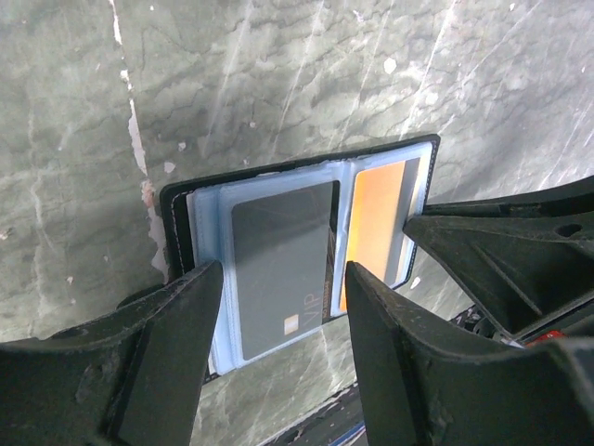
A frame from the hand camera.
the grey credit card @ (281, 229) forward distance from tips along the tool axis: 2.0 centimetres
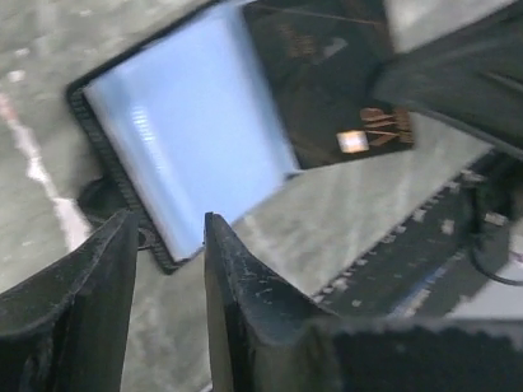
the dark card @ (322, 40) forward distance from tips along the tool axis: 8.0 centimetres
